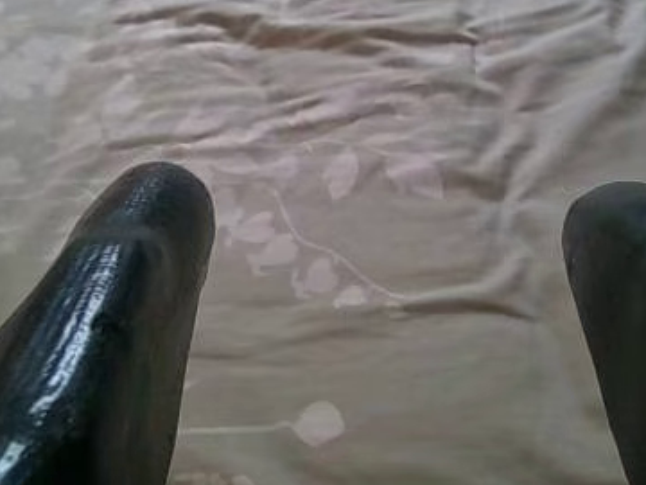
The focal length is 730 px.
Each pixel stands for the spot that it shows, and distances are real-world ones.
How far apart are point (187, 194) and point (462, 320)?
0.785ft

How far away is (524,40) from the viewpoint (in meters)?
0.410

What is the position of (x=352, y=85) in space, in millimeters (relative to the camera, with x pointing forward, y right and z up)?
(410, 17, 91)

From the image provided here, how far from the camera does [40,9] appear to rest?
493 millimetres

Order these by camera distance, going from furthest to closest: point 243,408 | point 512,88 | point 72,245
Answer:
1. point 512,88
2. point 243,408
3. point 72,245

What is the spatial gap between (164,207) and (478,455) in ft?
0.770

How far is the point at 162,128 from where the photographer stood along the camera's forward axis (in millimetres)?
412

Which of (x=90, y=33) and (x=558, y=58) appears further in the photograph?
(x=90, y=33)

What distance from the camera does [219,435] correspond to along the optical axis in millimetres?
308

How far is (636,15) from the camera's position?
1.331 ft

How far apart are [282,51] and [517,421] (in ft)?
0.848

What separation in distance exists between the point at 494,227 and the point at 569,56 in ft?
0.414

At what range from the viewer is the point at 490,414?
0.296m

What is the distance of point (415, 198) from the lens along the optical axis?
1.175 ft

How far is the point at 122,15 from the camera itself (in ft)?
1.566

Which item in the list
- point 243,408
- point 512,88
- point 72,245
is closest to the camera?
point 72,245

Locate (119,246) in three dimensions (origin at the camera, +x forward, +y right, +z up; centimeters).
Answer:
(7.4, -2.1, 0.0)

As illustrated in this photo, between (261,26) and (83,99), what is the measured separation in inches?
4.72

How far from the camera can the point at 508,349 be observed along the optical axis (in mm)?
309

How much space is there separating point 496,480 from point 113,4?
38.8 centimetres

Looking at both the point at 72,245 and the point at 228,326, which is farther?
the point at 228,326

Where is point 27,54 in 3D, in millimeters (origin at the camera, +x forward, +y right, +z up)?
(467, -196, 124)

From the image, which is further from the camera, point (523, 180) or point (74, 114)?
point (74, 114)
